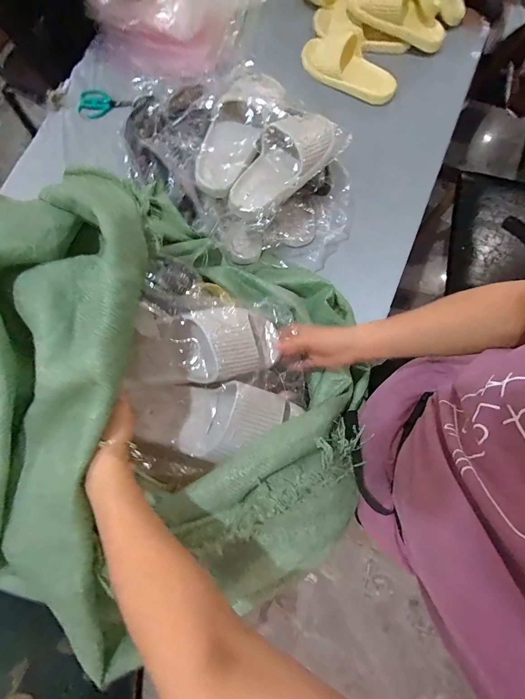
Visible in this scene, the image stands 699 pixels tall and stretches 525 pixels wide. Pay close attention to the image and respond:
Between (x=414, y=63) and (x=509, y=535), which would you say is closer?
(x=509, y=535)

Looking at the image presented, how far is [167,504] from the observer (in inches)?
15.73

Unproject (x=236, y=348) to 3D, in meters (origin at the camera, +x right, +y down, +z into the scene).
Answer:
(-0.037, -0.002, 0.451)

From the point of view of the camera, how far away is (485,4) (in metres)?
0.911

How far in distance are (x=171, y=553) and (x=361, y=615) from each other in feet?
4.509

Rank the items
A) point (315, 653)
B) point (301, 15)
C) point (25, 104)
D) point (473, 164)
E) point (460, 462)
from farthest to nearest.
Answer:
point (473, 164) > point (25, 104) > point (315, 653) > point (301, 15) > point (460, 462)

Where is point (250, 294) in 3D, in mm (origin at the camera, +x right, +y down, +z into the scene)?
(-24, -108, 610)

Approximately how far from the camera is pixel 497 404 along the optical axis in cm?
22.7

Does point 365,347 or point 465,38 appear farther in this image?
point 465,38

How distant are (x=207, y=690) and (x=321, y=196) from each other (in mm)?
740

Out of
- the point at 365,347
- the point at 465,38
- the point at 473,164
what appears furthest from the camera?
the point at 473,164

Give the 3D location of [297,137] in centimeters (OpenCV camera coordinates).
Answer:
(6.4, -39.1, 57.4)

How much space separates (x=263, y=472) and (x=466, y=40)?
116.9 centimetres

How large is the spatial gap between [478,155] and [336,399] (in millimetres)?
1786

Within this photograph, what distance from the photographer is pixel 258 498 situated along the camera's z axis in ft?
1.247

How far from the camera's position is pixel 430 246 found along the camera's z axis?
1491 mm

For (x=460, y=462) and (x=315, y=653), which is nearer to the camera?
(x=460, y=462)

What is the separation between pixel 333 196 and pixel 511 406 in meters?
0.597

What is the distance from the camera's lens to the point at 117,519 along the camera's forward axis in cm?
26.5

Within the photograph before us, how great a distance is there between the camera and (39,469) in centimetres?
36.1

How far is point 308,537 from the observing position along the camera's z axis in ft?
1.281

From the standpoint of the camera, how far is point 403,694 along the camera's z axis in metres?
1.142

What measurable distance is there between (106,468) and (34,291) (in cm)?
22.5
